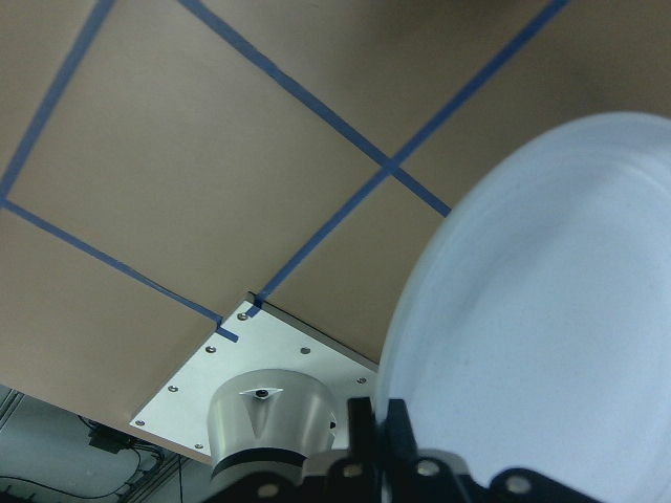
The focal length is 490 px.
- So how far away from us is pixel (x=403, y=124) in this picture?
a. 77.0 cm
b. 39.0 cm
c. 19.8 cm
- b
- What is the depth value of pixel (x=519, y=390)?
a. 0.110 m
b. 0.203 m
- b
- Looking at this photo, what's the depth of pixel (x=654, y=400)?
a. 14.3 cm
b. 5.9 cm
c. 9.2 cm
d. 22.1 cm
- d
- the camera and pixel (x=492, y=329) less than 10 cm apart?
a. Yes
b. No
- b
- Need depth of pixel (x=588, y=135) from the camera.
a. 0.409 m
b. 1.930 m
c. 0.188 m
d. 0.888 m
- c
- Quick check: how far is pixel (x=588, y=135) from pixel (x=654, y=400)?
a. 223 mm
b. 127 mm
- b
